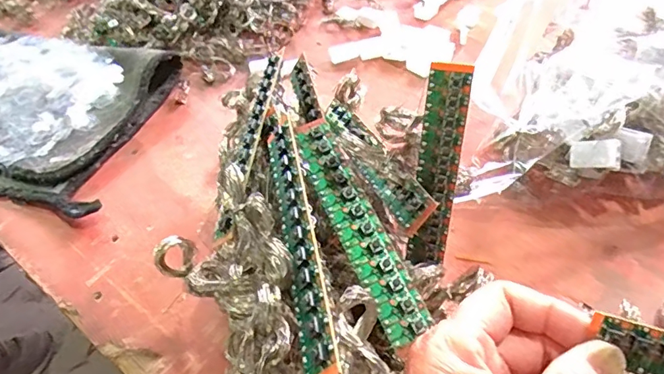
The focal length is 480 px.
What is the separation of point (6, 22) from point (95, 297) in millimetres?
517

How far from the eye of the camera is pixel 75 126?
423 millimetres

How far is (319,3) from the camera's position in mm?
583

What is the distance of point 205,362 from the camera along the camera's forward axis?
0.278 m

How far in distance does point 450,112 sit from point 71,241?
0.282 metres

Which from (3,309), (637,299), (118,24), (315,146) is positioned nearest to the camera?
(315,146)

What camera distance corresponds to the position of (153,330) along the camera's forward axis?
29.4 cm

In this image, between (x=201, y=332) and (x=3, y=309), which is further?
(x=3, y=309)

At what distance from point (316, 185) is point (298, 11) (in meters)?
0.371

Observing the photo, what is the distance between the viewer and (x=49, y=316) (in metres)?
0.906

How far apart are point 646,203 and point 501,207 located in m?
0.098

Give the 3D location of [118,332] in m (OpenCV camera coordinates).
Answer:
(-0.133, 0.090, 0.297)

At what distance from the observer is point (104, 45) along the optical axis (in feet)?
1.715

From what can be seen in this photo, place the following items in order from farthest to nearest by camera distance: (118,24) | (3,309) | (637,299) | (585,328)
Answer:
(3,309) > (118,24) > (637,299) > (585,328)

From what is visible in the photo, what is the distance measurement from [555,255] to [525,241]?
0.79 inches

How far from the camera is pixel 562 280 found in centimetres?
30.3

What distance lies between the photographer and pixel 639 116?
12.24 inches

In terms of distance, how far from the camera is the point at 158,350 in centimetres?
28.7

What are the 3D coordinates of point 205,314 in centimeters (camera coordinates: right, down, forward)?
(-7.9, 8.0, 30.0)

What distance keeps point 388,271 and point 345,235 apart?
2.7 cm

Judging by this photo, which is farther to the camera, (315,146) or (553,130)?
(553,130)

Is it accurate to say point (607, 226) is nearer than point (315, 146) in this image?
No

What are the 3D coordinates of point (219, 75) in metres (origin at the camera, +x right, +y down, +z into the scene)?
(-0.112, -0.111, 0.481)
